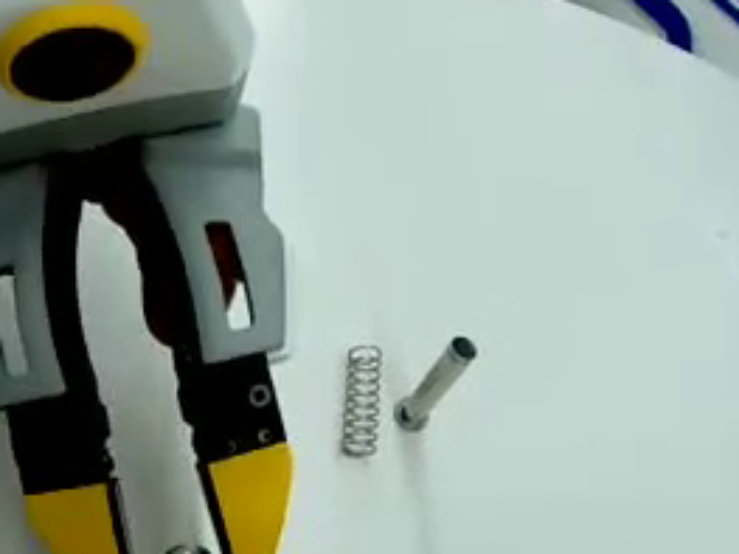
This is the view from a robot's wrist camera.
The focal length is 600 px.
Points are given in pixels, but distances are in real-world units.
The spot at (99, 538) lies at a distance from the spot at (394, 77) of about 42.7 cm.
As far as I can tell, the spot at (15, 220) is 12.0 cm from the camera.
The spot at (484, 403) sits 29.0 cm from the camera.
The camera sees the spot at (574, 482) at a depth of 27.7 cm.
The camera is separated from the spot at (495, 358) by 31.0 cm.
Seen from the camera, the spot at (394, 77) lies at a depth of 47.1 cm.
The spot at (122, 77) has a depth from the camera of 10.0 cm.
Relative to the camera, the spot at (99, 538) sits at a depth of 11.8 cm.
